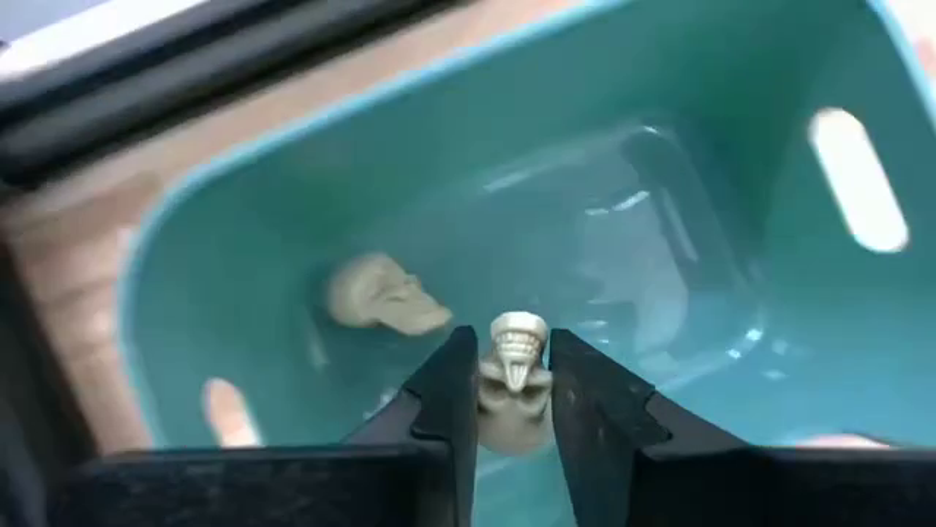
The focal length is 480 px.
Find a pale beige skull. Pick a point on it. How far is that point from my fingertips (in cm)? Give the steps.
Where the fingertips would meet: at (516, 350), depth ≈ 11.0 cm
Pale beige skull: at (378, 293), depth ≈ 12.7 cm
Ahead = object depth - fingertip depth = 12.7 - 11.0 = 1.7 cm
Right of the fingertips ≈ -3.5 cm
Down from the fingertips ≈ -1.2 cm
Total distance = sqrt(ahead^2 + right^2 + down^2) = sqrt(1.7^2 + (-3.5)^2 + (-1.2)^2) = 4.1 cm
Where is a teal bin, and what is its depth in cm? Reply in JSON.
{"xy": [263, 220], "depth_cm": 10.6}
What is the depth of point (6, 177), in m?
0.130
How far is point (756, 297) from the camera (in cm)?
14.2
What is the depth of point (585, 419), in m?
0.074
